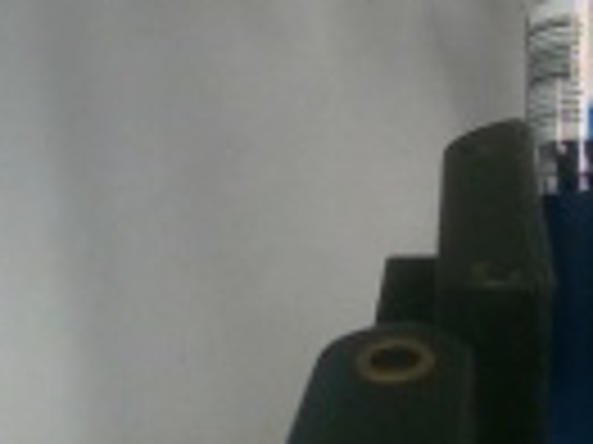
[request] So how far away from us is point (427, 305) in this picture?
[reply] 8.2cm.
[request] At what distance from the camera does point (156, 310) appear?
[reply] 17.9cm.
[request] I need to know if point (536, 210) is closer than 10cm to the camera. Yes or no?
[reply] Yes.
[request] What depth would a depth sensor at the camera report for point (559, 328)?
[reply] 8.7cm.
